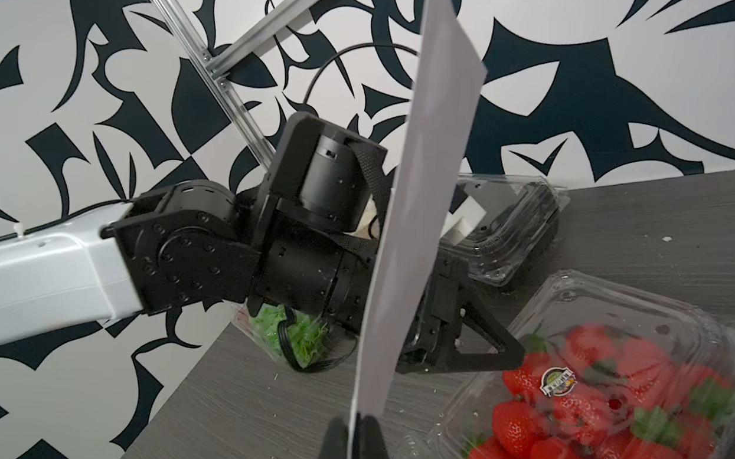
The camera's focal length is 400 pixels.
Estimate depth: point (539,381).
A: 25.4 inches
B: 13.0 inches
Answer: B: 13.0 inches
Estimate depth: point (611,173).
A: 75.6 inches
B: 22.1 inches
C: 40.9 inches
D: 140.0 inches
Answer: B: 22.1 inches
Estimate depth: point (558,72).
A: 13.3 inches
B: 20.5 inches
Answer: B: 20.5 inches
